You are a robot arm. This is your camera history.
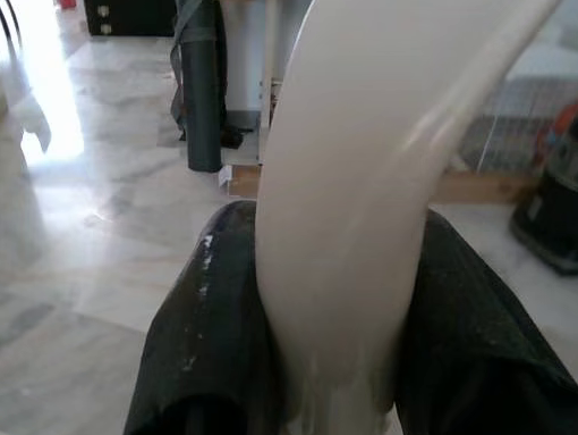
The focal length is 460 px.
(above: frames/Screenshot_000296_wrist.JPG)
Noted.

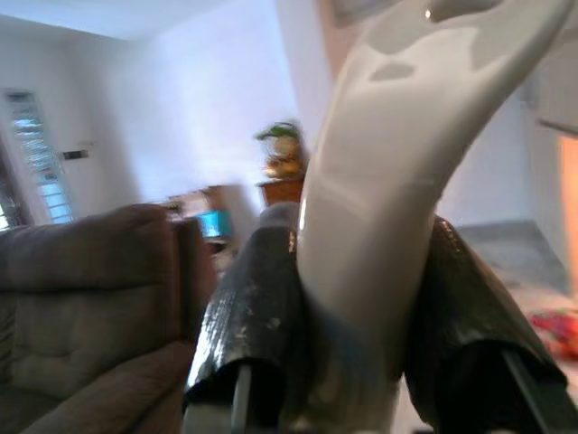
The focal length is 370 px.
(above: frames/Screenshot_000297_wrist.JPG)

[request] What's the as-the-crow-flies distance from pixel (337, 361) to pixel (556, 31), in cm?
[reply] My estimate is 7.7 cm.
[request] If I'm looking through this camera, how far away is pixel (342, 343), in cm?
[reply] The depth is 6.4 cm.
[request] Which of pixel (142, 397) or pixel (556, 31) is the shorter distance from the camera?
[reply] Pixel (556, 31), by the look of it.
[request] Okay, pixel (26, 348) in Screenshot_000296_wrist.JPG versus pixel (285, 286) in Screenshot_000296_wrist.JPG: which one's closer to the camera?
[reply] Pixel (285, 286) in Screenshot_000296_wrist.JPG, I think.
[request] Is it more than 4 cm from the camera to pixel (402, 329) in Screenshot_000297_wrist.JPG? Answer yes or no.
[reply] Yes
